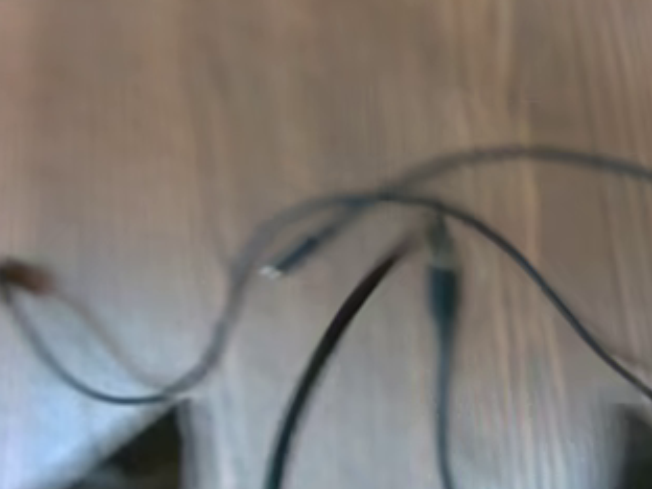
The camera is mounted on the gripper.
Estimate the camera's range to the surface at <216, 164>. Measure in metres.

0.39 m

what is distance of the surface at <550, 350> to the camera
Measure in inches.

13 in

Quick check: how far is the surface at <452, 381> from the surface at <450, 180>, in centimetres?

11 cm

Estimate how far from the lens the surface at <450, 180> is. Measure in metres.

0.36 m

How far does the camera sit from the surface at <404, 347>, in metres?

0.36 m

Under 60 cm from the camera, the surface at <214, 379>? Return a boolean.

True

